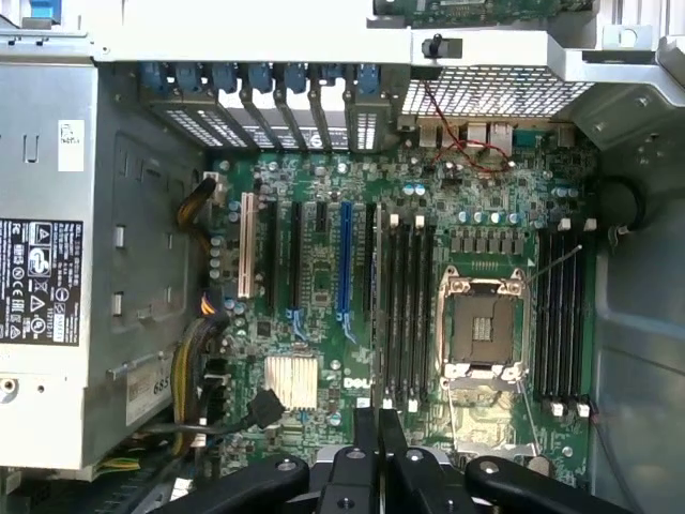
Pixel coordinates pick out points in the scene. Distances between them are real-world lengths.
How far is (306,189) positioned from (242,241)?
7.0 centimetres

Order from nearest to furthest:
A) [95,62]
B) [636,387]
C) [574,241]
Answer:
[95,62], [636,387], [574,241]

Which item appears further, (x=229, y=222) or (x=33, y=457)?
(x=229, y=222)

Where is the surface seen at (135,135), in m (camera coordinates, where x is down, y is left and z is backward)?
(-0.076, 0.123, -0.250)

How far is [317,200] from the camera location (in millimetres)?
358

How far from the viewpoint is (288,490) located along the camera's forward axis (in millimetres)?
95

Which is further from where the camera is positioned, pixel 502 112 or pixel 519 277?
pixel 519 277

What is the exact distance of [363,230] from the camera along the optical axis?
0.356m

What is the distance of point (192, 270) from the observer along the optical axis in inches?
13.45

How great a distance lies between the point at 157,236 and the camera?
11.23 inches

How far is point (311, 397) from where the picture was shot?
0.348m

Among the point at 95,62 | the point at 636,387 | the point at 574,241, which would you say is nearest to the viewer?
the point at 95,62

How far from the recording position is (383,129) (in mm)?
289

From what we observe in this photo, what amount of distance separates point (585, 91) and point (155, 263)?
30.0 cm

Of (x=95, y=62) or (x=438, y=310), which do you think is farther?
(x=438, y=310)

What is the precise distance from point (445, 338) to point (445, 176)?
13.6 cm

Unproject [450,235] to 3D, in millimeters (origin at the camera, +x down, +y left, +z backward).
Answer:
(-23, -91, -353)

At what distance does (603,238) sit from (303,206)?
0.811 ft

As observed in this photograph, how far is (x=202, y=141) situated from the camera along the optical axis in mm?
335

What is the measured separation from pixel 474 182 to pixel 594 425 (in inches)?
8.70

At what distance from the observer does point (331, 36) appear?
8.02 inches

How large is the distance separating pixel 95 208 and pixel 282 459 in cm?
17.9

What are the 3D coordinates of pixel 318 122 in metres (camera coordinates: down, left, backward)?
(-0.094, 0.016, -0.284)
